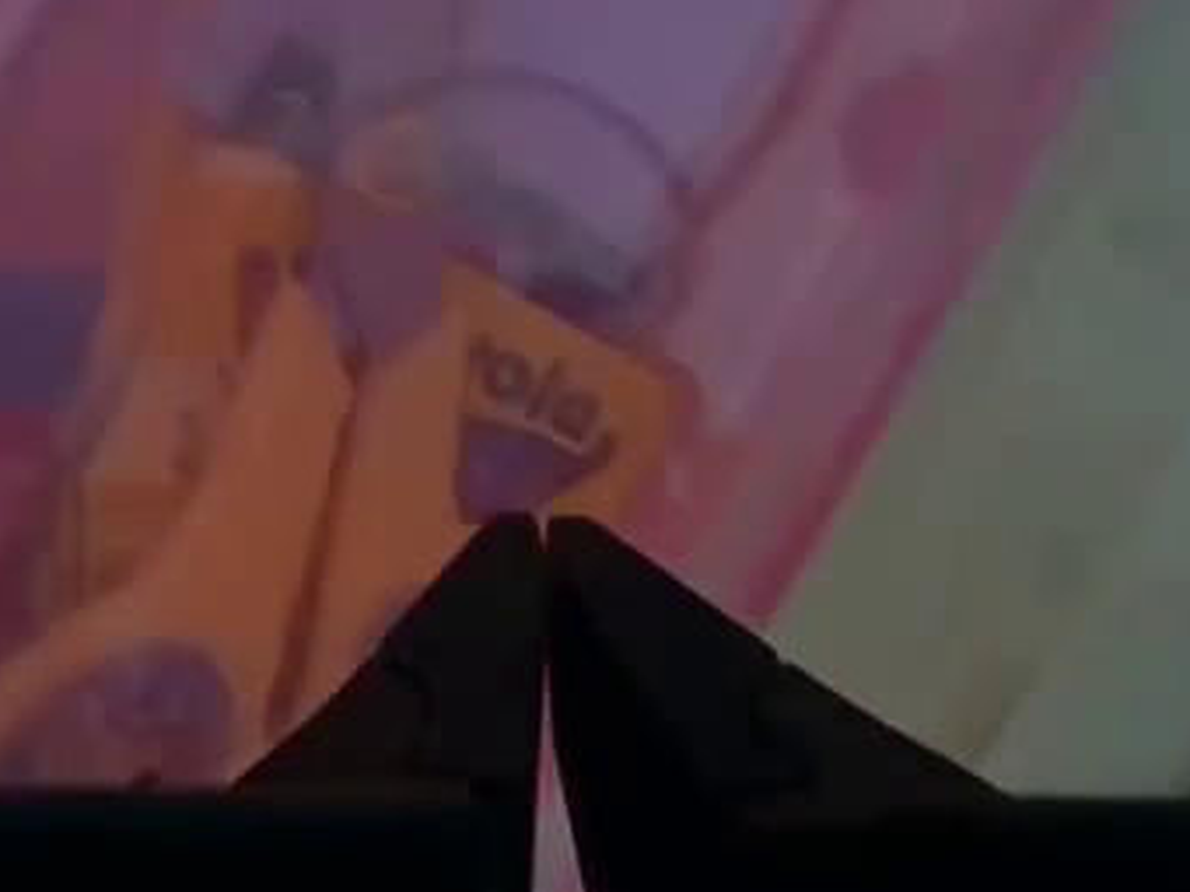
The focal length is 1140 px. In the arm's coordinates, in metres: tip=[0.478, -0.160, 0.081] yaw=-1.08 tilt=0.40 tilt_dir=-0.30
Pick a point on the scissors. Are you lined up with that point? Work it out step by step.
Scissors: pixel (215, 491)
Where the gripper would land: (373, 466)
Gap right in the picture ≈ -0.026 m
Gap up in the picture ≈ -0.003 m
Picture right, in the arm's axes = (cos(yaw), sin(yaw)) = (cos(-1.08), sin(-1.08)) = (0.471, -0.882)
Picture up, in the arm's axes = (-sin(yaw), cos(yaw)) = (0.882, 0.471)
Move = gap right × picture right + gap up × picture up = -0.026 × (0.471, -0.882) + (-0.003) × (0.882, 0.471) = (-0.015, 0.022) m
New position = tip + move = (0.478, -0.160) + (-0.015, 0.022) = (0.463, -0.138) m
Distance to move = √((-0.015)² + 0.022²) = 0.027 m
Lined up (within 0.02 m)? 0.027 ≥ 0.02, so no
